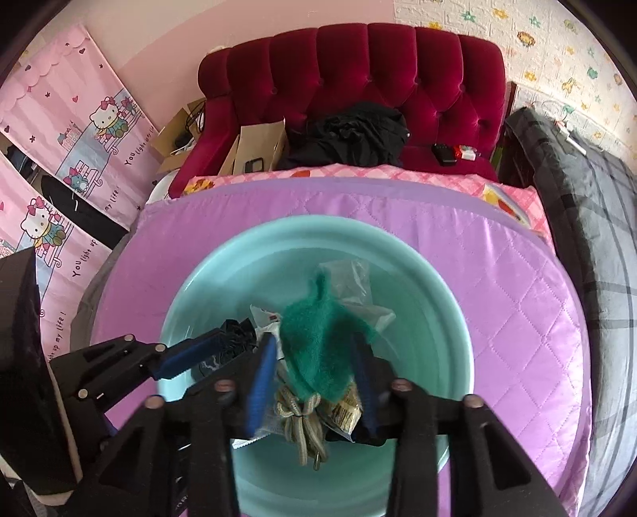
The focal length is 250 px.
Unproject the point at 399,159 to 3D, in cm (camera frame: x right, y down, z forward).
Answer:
(31.6, -43.1, 79.3)

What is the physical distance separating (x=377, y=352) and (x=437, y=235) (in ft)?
0.526

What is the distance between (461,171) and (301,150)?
1.945ft

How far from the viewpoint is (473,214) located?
10.68 inches

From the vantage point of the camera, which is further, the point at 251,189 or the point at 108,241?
the point at 108,241

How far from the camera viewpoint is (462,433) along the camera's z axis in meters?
0.058

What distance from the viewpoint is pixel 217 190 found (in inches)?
15.05

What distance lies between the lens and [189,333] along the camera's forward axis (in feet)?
0.714

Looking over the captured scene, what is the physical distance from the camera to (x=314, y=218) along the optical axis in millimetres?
208

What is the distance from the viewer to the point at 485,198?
0.983ft

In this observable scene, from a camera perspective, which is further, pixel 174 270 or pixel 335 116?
pixel 335 116

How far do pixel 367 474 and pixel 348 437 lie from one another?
2.07 inches

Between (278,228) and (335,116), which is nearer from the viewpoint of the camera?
(278,228)

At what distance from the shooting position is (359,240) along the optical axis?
0.200m

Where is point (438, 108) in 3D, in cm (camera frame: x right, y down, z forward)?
(46.0, -62.0, 66.4)

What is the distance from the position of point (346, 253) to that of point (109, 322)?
44.0cm

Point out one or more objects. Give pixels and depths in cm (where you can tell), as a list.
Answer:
- green fuzzy cloth (318, 341)
- red tufted sofa (358, 80): 66.1 cm
- light teal basin (430, 286): 16.8 cm
- pink checked cloth (358, 175): 36.6 cm
- black pouch (235, 338): 19.1 cm

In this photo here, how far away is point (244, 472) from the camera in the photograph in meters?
0.165
